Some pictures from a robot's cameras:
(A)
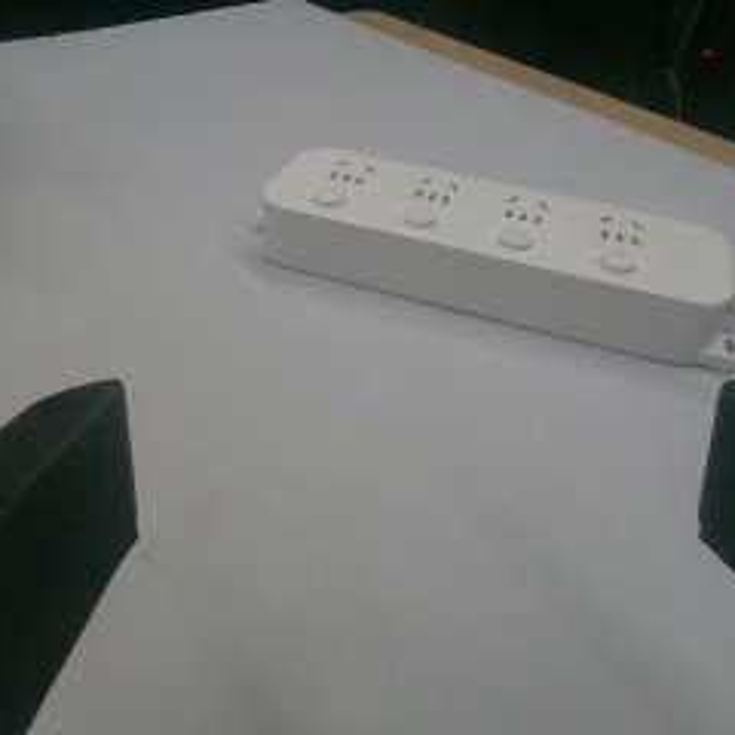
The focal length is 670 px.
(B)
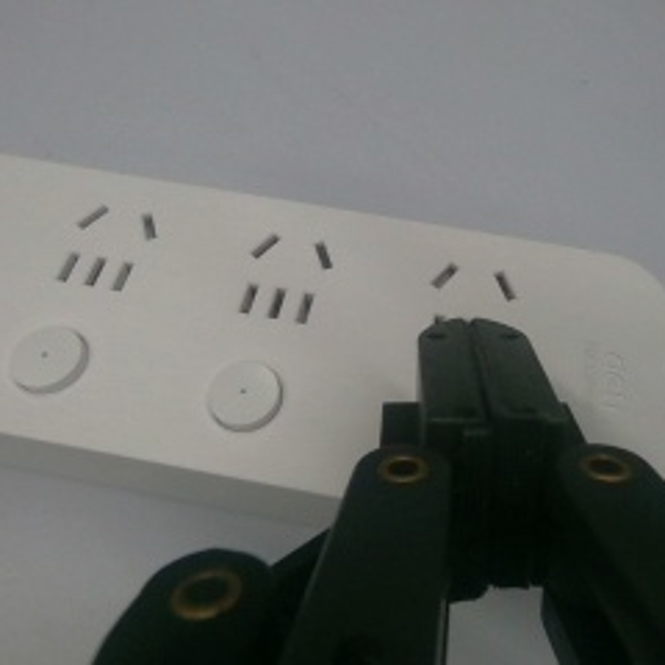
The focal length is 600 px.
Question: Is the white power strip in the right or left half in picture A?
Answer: right

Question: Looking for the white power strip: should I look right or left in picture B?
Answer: left

